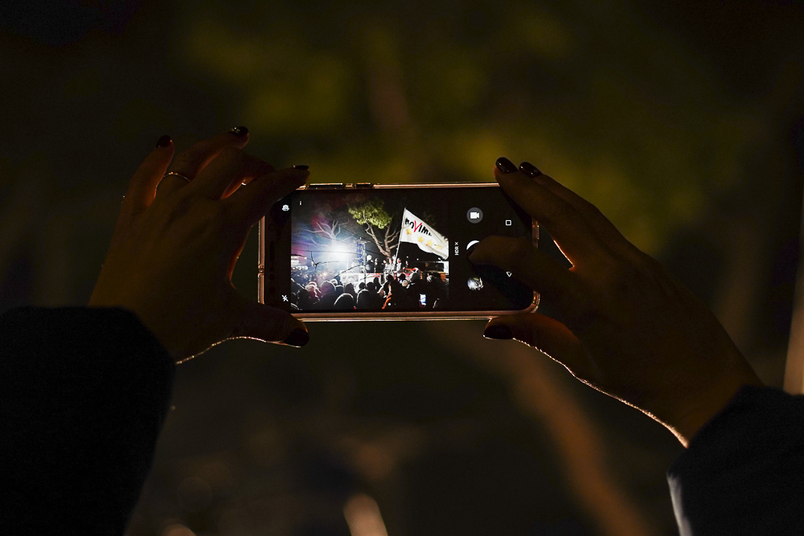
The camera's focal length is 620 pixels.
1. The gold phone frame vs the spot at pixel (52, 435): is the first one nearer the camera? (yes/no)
No.
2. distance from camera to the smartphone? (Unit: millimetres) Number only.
328
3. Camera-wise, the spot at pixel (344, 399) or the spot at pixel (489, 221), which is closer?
spot at pixel (489, 221)
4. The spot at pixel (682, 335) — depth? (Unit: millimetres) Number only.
253
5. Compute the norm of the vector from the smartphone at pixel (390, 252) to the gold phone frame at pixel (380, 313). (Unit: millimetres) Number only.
32
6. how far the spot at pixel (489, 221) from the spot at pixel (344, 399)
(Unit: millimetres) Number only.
145
